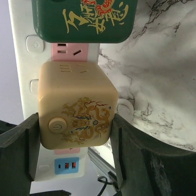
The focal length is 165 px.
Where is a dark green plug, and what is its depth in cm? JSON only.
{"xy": [82, 16], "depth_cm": 9.5}
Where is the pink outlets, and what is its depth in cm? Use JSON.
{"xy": [69, 49], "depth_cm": 13.5}
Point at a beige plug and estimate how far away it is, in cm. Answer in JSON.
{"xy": [76, 110], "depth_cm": 11.1}
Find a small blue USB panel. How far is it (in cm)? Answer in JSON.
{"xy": [67, 165], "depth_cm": 18.5}
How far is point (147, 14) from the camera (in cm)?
13.7
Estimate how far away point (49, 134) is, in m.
0.12
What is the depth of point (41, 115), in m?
0.11
